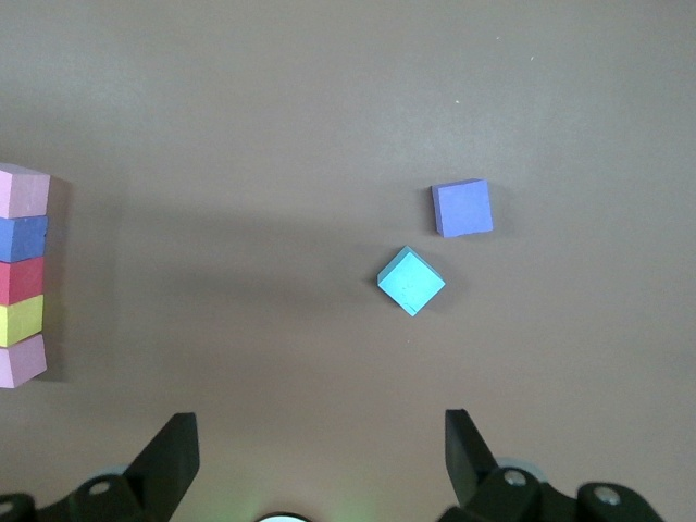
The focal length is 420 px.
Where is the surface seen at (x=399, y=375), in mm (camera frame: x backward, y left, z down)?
(-607, -71, 163)

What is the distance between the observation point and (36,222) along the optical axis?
0.579m

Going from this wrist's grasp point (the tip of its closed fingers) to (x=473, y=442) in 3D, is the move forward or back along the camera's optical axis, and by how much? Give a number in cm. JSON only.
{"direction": "back", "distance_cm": 4.0}

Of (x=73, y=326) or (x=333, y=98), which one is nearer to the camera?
(x=333, y=98)

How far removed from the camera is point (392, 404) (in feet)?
2.020

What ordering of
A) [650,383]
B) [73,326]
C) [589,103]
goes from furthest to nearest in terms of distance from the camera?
[73,326] > [650,383] > [589,103]

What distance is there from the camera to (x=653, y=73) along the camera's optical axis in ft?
1.676

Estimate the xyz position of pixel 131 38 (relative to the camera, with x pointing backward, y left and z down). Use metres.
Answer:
(-0.542, 0.286, -0.292)

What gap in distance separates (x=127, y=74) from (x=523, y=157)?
53.0 centimetres

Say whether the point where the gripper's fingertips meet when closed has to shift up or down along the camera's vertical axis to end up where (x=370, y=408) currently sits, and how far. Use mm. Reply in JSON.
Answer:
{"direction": "down", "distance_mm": 155}

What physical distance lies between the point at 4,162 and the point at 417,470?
29.26 inches

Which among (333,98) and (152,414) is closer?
(333,98)

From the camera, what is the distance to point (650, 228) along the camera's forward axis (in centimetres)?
54.6

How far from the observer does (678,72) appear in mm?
509

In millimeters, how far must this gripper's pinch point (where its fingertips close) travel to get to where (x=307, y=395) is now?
480

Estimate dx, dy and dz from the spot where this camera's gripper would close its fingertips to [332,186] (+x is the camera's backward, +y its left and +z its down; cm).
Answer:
(-40.0, 1.4, -16.2)

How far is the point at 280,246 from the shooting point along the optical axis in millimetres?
584

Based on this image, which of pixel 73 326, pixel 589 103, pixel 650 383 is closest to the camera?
pixel 589 103

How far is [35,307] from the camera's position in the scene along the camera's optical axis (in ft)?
1.997

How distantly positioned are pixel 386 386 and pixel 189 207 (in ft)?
1.238

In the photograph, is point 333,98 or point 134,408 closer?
point 333,98

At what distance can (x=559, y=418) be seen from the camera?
604mm

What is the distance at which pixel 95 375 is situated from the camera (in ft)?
2.099

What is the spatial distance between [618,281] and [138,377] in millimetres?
702

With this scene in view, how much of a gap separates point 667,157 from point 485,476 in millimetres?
585

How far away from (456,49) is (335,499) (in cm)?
66.6

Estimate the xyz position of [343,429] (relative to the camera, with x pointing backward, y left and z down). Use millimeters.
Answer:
(-627, 11, 249)
